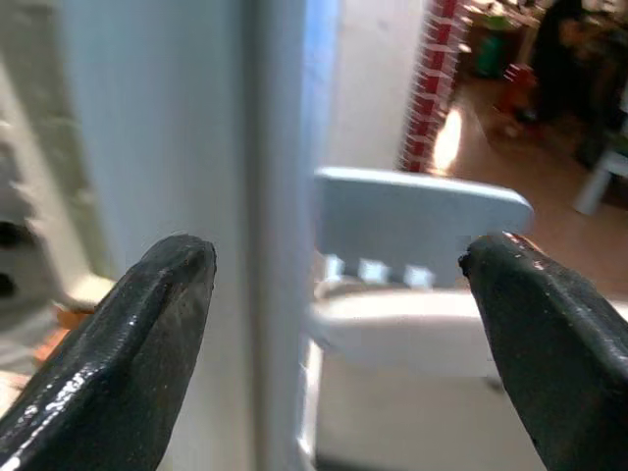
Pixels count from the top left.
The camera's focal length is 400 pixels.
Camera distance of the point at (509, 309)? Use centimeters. 8.2
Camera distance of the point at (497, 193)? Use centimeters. 61.0
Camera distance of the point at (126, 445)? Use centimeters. 6.2
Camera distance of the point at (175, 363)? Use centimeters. 7.6
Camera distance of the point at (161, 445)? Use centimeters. 7.3
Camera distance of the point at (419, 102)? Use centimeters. 87.6
